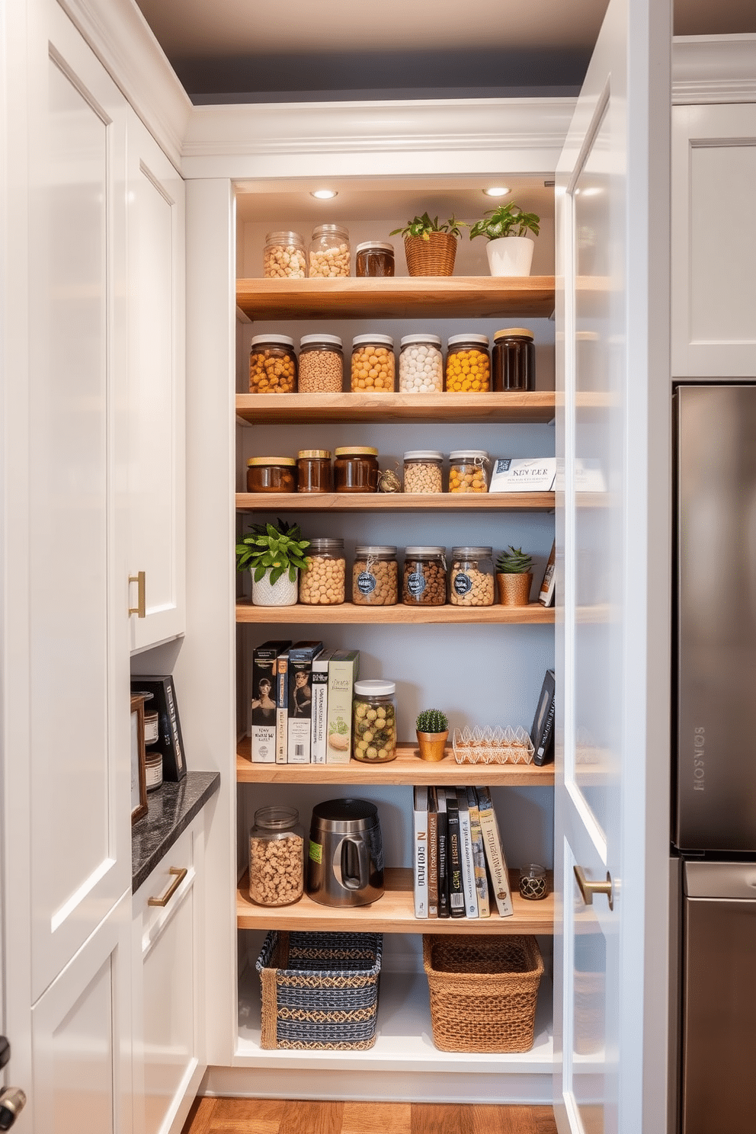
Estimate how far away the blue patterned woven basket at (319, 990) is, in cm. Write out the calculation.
Endpoints: (256, 969), (380, 969)
Actual size ≈ 30.2 cm
Apparent size = 380 - 256 = 124 px
Focal length ≈ 820 px
Distance from the camera = focal length × actual size / apparent size = 820 × 30.2 / 124 = 199.7 cm
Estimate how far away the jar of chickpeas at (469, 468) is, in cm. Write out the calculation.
Endpoints: (469, 449), (469, 492)
Actual size ≈ 10.6 cm
Apparent size = 492 - 449 = 43 px
Distance from the camera = focal length × actual size / apparent size = 820 × 10.6 / 43 = 202.1 cm
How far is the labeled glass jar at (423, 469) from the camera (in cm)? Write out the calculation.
Endpoints: (423, 450), (423, 492)
Actual size ≈ 10.5 cm
Apparent size = 492 - 450 = 42 px
Distance from the camera = focal length × actual size / apparent size = 820 × 10.5 / 42 = 205.0 cm
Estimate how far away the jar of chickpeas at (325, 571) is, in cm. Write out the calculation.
Endpoints: (322, 537), (322, 604)
Actual size ≈ 16.9 cm
Apparent size = 604 - 537 = 67 px
Distance from the camera = focal length × actual size / apparent size = 820 × 16.9 / 67 = 206.8 cm
